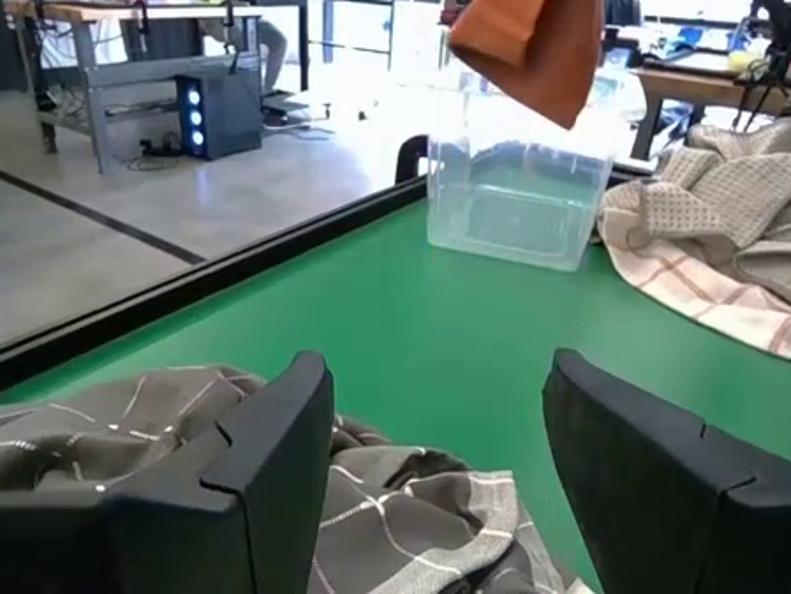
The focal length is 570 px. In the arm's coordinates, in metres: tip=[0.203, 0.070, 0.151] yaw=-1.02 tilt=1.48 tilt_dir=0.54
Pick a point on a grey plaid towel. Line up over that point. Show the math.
Grey plaid towel: at (427, 531)
Spot straight below the gripper: below the image
Error right in the image ≈ 0.014 m
Error up in the image ≈ 0.073 m
Image right, in the arm's axes = (cos(yaw), sin(yaw)) = (cos(-1.02), sin(-1.02)) = (0.523, -0.852)
Image up, in the arm's axes = (-sin(yaw), cos(yaw)) = (0.852, 0.523)
Move = error right × image right + error up × image up = 0.014 × (0.523, -0.852) + 0.073 × (0.852, 0.523) = (0.070, 0.026) m
Target = tip + move = (0.203, 0.070) + (0.070, 0.026) = (0.273, 0.096) m
Distance to move = √(0.070² + 0.026²) = 0.075 m
Already lined up (within 0.02 m)? 0.075 ≥ 0.02, so no
